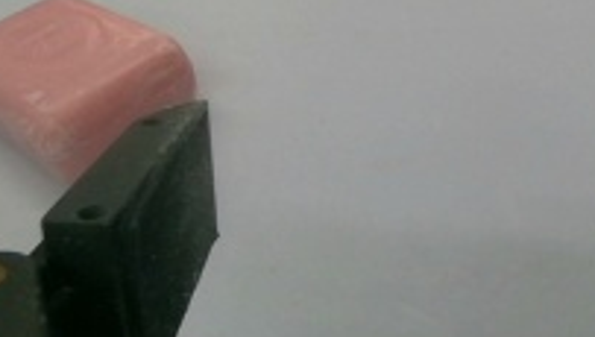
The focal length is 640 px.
Depth to pixel 347,139, please. 18.8 centimetres
Estimate depth: pixel 274,244. 16.5 centimetres
Out of pixel 276,273 and pixel 347,101, which is closer in? pixel 276,273
Is the separation between pixel 441,268 and the camera under 28 centimetres? Reply YES or NO. YES
What's the z-distance of pixel 467,326 from the camera? 13.5 centimetres
Can you measure pixel 276,273 to pixel 441,268? 3.9 centimetres
